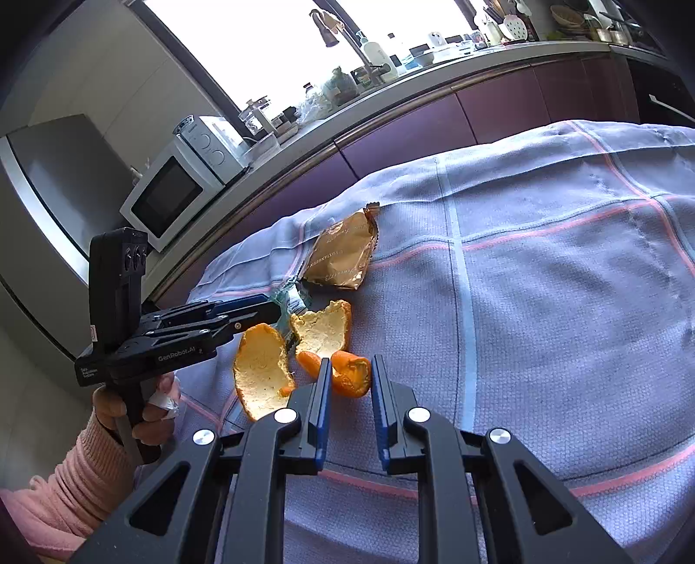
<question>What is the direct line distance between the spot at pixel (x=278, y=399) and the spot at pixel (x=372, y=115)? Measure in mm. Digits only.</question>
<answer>606</answer>
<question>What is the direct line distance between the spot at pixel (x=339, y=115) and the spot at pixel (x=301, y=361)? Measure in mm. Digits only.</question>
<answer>555</answer>
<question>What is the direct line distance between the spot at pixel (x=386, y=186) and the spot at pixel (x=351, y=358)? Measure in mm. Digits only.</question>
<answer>200</answer>
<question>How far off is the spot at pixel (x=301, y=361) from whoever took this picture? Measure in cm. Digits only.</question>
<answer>15.2</answer>
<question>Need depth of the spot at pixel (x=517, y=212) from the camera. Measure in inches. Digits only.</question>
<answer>6.1</answer>
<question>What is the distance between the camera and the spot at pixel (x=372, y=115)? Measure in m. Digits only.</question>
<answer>0.502</answer>
